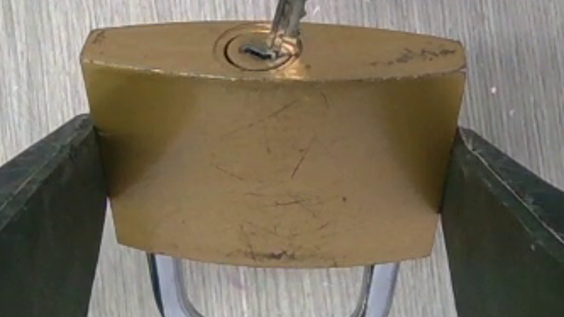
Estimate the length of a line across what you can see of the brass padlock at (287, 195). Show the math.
Real size ≈ 6.4 cm
Opposite edges: (110, 195), (439, 195)
Size in pixels = 439 - 110 = 329 px
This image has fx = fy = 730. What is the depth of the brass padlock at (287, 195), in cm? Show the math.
Distance from the camera = focal length · real size / size in pixels = 730 · 6.4 / 329 = 14.2 cm
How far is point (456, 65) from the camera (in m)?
0.125
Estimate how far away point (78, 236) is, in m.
0.126
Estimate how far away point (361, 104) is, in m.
0.125
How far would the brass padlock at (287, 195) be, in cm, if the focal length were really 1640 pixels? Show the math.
Distance from the camera = focal length · real size / size in pixels = 1640 · 6.4 / 329 = 31.9 cm
